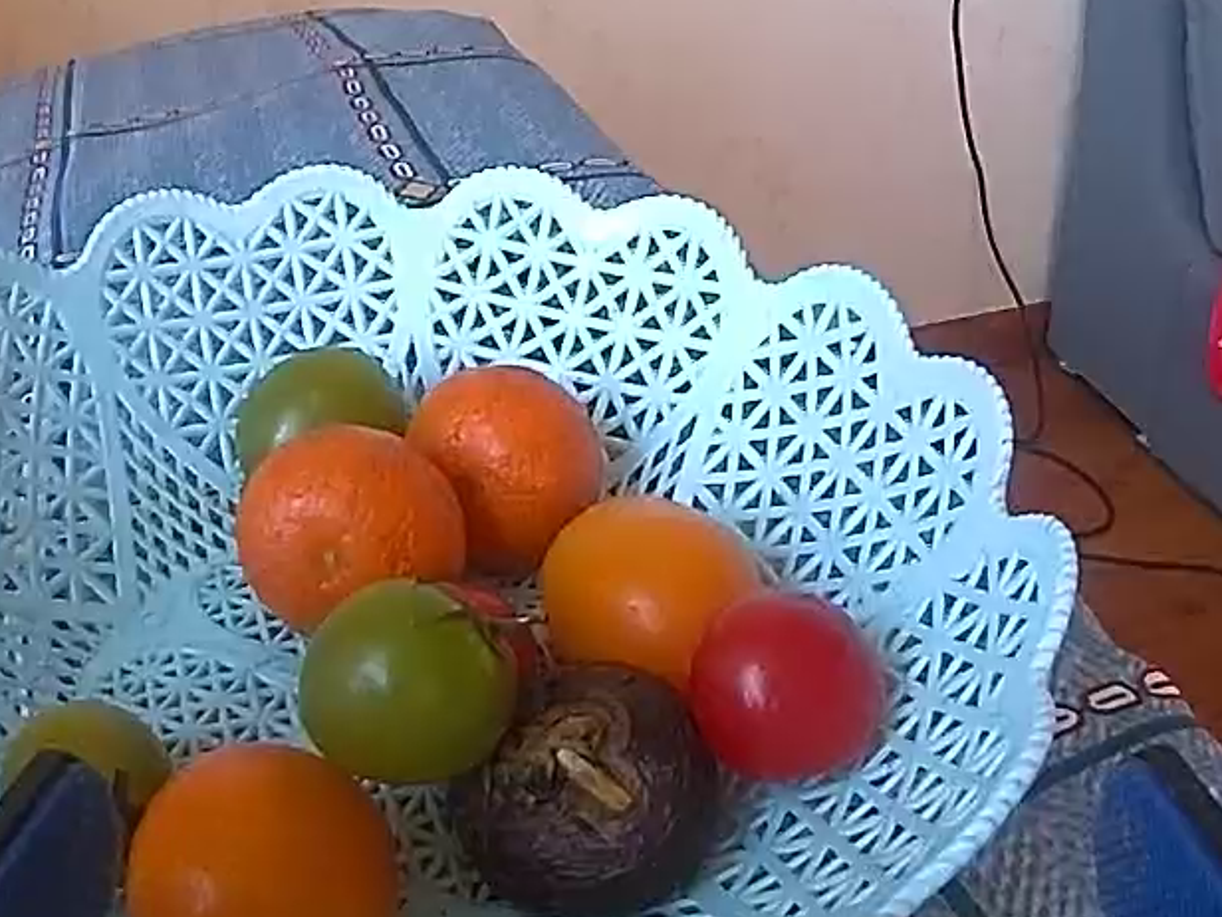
Q: Would a gripper nudging the orange fruit seen at column 260, row 880 straight to the image's closest side edge push it left or right?
A: Left.
Q: If the left and right halves of the photo were swapped, would the green fruit seen at column 403, row 675 end up in the right half?
A: Yes.
Q: If this photo were cropped to just its left half, would most of the orange fruit seen at column 260, row 880 survive the crop?
A: Yes.
